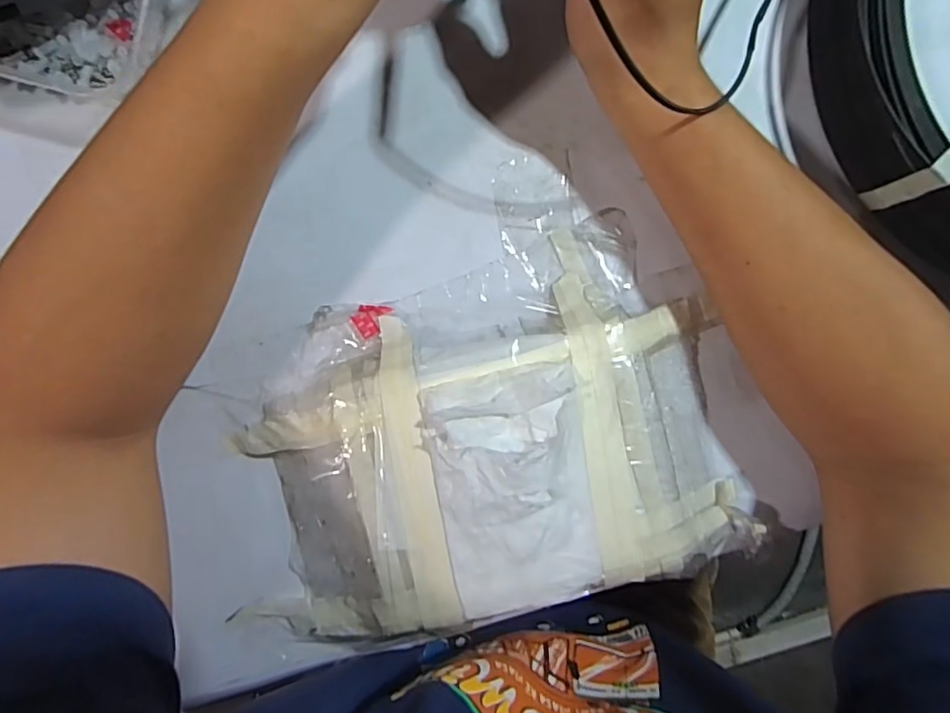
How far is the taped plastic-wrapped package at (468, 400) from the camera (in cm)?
30.8
